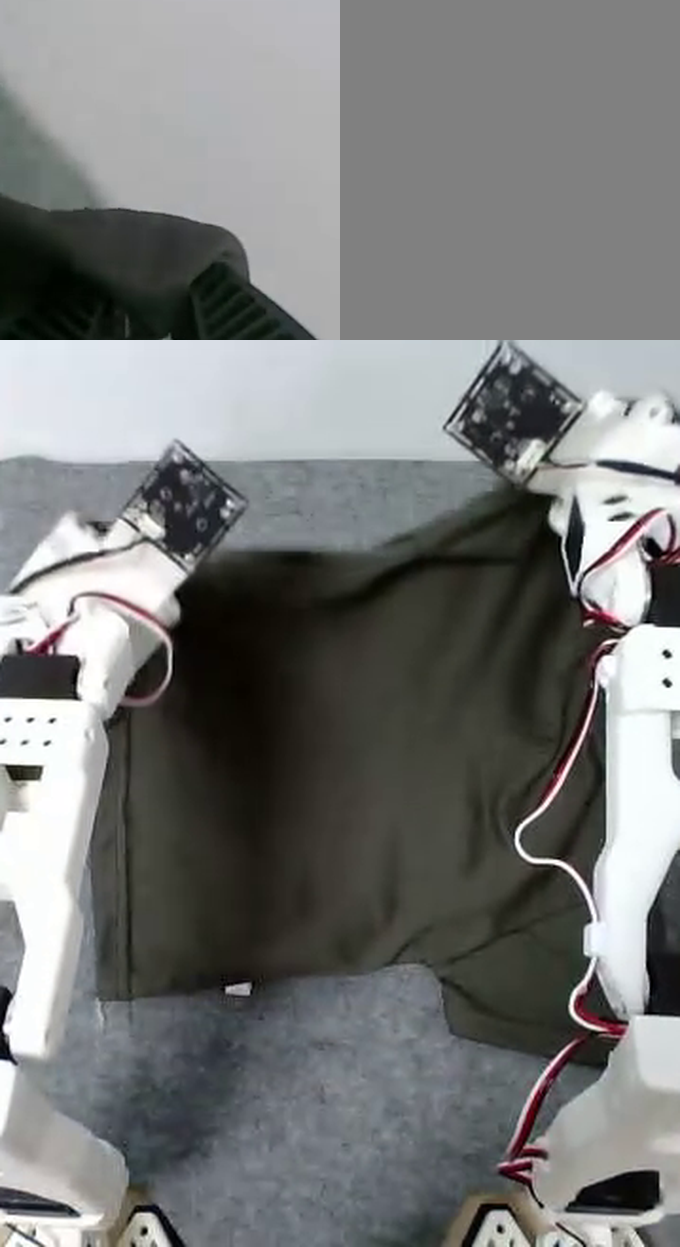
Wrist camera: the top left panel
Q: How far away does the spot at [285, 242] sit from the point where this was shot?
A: around 38.0 cm
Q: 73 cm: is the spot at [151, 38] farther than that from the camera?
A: no
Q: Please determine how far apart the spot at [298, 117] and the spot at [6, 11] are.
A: around 16.5 cm
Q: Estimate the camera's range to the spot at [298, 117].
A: around 31.8 cm
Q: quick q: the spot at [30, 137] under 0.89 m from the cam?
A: yes
